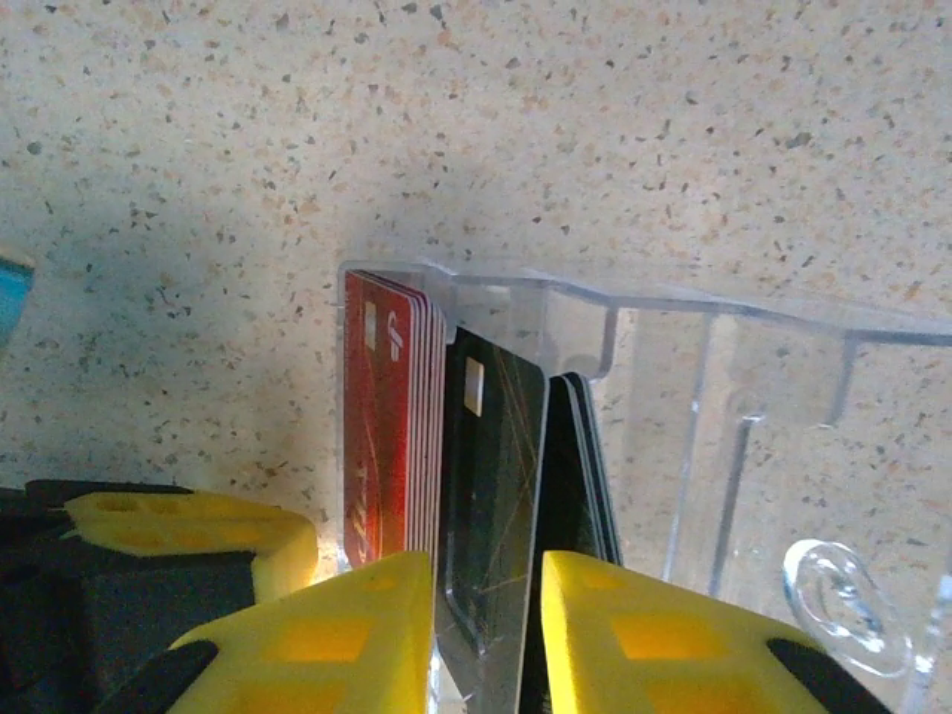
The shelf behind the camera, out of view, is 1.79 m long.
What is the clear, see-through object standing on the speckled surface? A clear plastic holder
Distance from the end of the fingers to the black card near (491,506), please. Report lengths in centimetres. 2.4 centimetres
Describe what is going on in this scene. A gripper with yellow fingers is reaching towards a clear plastic holder on a speckled surface. The holder has a stack of red cards on the left and some black cards beside it. Part of a blue object shows at the left edge.
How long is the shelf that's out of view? The shelf is 1.79 m long.
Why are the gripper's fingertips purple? They aren't purple; they're yellow.
